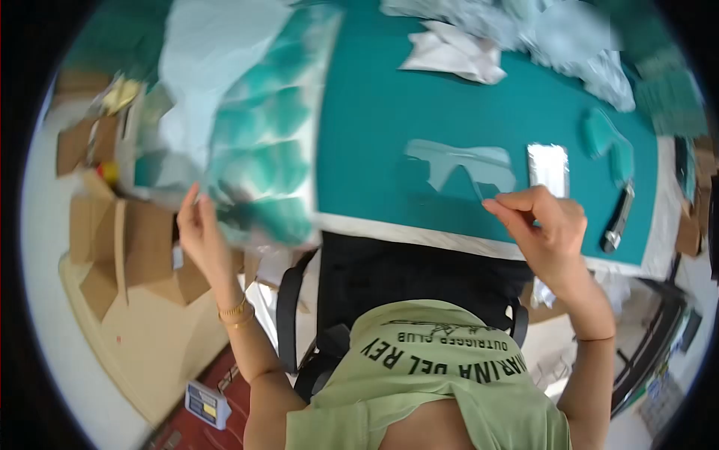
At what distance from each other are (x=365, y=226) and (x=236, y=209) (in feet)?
0.623

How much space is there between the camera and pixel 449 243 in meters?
0.287

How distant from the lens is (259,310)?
101.2cm

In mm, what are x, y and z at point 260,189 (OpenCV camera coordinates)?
(-148, -49, 271)

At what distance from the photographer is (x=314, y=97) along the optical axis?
239 millimetres

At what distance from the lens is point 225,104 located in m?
0.246

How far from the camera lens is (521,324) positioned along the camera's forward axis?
0.401 m

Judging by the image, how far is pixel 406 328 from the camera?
24.2 cm

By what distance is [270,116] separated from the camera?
24.5cm

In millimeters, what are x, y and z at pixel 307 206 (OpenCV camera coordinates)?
(-82, -26, 275)

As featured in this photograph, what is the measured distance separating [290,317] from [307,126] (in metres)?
0.365

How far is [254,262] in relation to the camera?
0.888 meters

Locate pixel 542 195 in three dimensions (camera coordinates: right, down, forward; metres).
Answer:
(0.120, -0.023, 0.132)

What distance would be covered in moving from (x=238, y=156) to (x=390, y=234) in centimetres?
23.2

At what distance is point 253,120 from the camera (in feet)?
0.817
